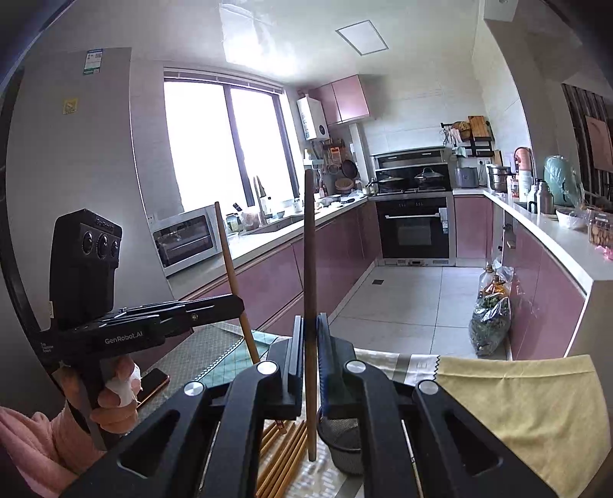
Query: Is point (356, 392) less than 0.034 m from the camera?
Result: No
Query: Distance, point (208, 248) to point (356, 392)?
Result: Roughly 1.12 m.
Query: Is point (315, 141) nearer to the point the photo was taken from than point (341, 251)?
Result: No
Query: Roughly how far is point (459, 259) from point (350, 91) in the actual scene?
Result: approx 2.24 m
